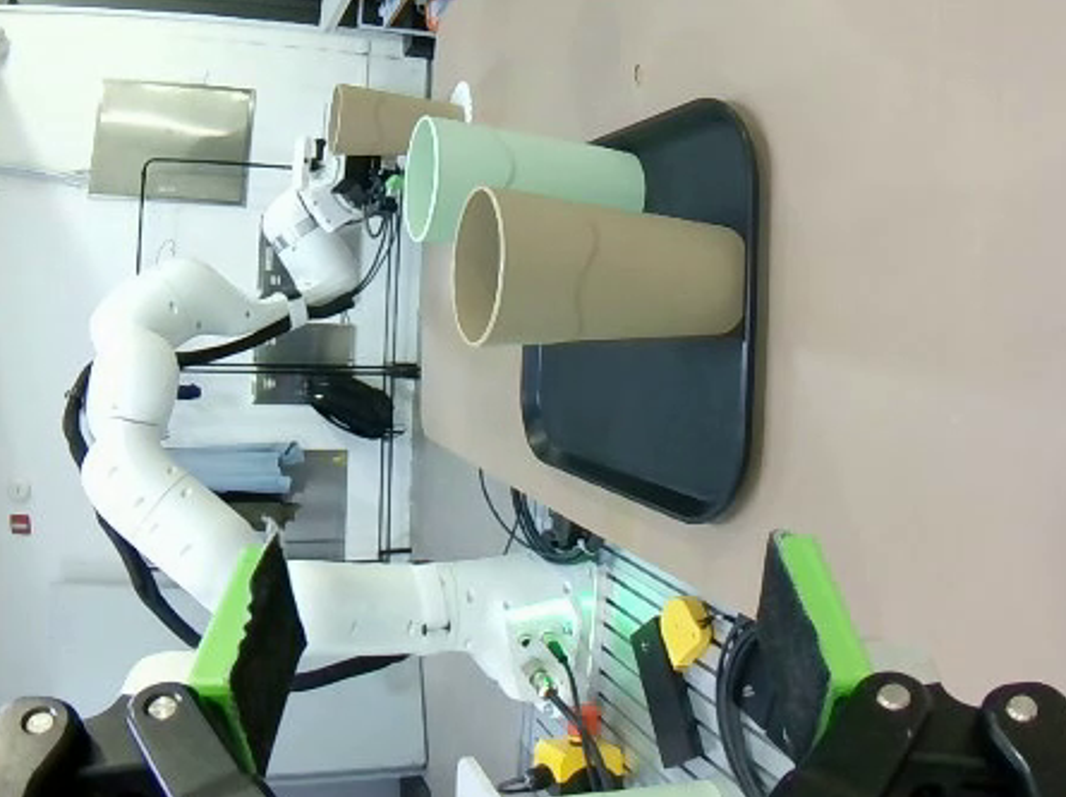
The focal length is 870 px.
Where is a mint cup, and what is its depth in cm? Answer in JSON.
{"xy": [453, 161], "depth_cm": 54.5}
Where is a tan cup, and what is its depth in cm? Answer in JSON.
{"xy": [544, 269], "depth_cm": 43.1}
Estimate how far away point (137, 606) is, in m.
3.987
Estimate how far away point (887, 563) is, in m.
0.376
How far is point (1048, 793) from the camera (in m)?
0.074
